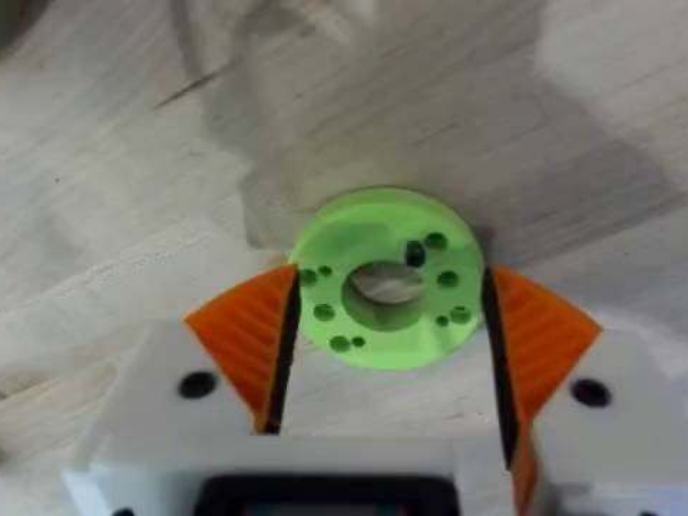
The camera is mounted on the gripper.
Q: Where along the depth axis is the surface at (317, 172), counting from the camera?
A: roughly 22.0 centimeters
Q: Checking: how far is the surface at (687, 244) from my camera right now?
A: roughly 21.7 centimeters
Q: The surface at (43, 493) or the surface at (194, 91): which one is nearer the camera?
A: the surface at (194, 91)
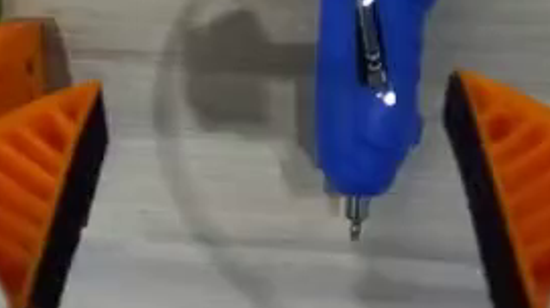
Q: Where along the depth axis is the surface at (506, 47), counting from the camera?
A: roughly 35.4 centimeters
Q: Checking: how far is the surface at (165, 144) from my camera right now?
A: roughly 37.2 centimeters
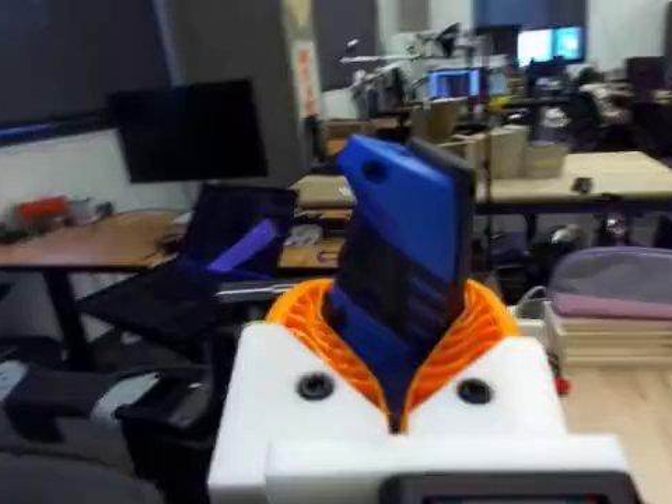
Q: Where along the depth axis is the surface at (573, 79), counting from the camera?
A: roughly 533.0 centimeters
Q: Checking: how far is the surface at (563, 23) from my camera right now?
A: roughly 535.1 centimeters
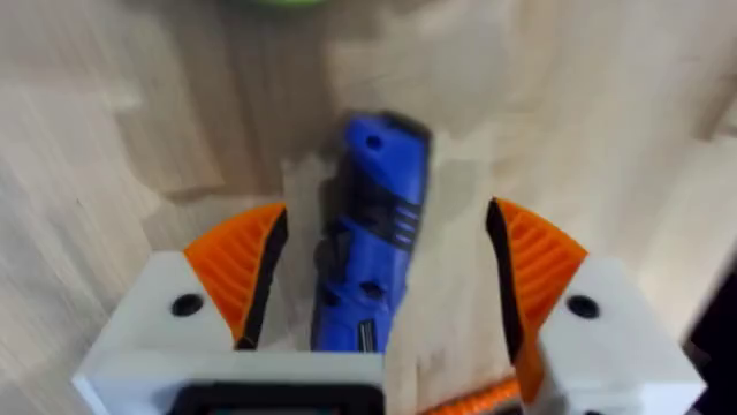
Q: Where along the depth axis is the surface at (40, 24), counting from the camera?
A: roughly 14.9 centimeters
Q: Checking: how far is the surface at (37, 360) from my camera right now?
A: roughly 22.2 centimeters
